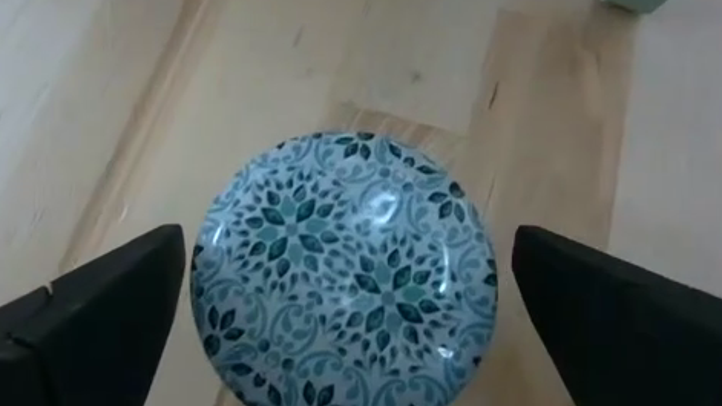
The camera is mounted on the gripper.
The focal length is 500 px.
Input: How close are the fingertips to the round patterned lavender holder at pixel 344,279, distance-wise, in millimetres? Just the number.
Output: 11
